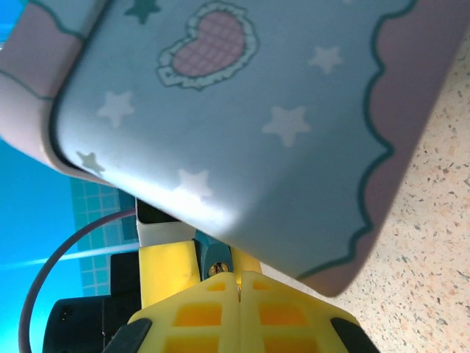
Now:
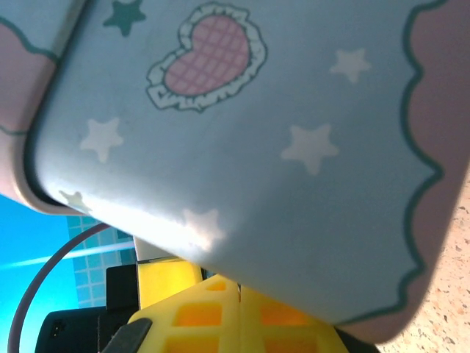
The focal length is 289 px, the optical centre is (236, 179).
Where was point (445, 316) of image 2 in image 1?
[438, 298]
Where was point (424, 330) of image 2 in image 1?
[419, 314]
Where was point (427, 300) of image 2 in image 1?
[421, 284]
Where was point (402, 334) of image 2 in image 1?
[399, 321]
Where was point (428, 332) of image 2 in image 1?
[423, 315]
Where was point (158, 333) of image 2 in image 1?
on the gripper
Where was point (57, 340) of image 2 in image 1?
[68, 323]
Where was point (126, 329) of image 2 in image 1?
on the gripper
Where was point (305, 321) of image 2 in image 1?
on the gripper
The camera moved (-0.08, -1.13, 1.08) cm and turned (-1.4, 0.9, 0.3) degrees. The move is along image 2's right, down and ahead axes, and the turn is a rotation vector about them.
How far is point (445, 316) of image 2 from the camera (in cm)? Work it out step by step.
Same point in image 1: (438, 298)
Lens distortion: small
Without the rotation = (438, 298) rotated by (1.4, -0.9, -0.3) degrees = (430, 288)
Shift in y = 288 - 316 = -28 px
Pixels from centre = 288 - 179 = 109 px
Depth = (focal length · move down - pixels from centre · move ahead) / shift = (289 · (-1.13) - 109 · 1.08) / (-28) = (-326.57 - 117.72) / (-28) = -444.29 / (-28) = 15.9 cm
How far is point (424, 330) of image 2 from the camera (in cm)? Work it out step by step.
Same point in image 1: (419, 314)
Lens distortion: small
Without the rotation = (419, 314) rotated by (1.4, -0.9, -0.3) degrees = (411, 303)
Shift in y = 303 - 330 = -27 px
Pixels from centre = 303 - 179 = 124 px
Depth = (focal length · move down - pixels from centre · move ahead) / shift = (289 · (-1.13) - 124 · 1.08) / (-27) = (-326.57 - 133.92) / (-27) = -460.49 / (-27) = 17.1 cm
